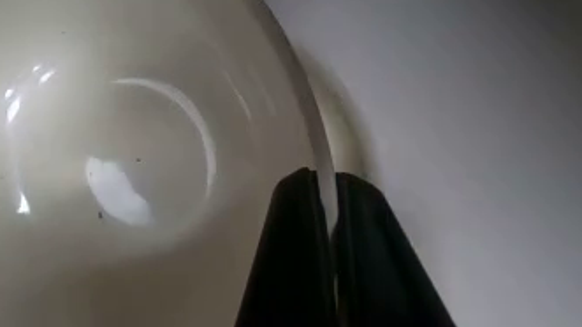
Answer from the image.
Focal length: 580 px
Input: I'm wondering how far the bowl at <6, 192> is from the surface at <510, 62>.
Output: Approximately 18.6 centimetres
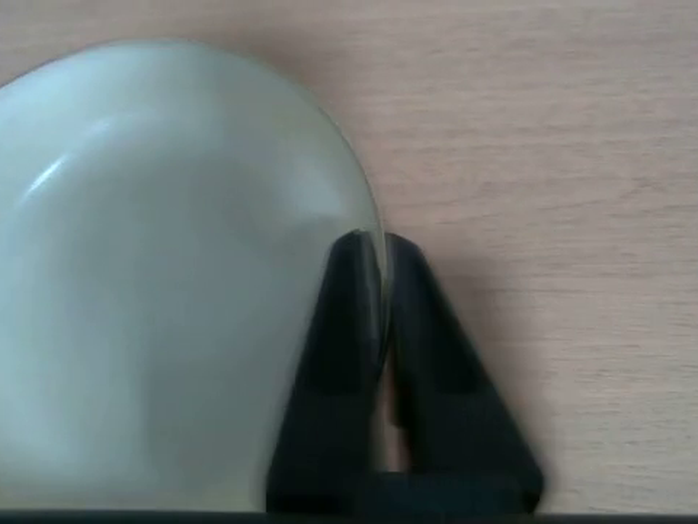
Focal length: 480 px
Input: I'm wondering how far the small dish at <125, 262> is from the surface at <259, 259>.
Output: Approximately 4.6 centimetres
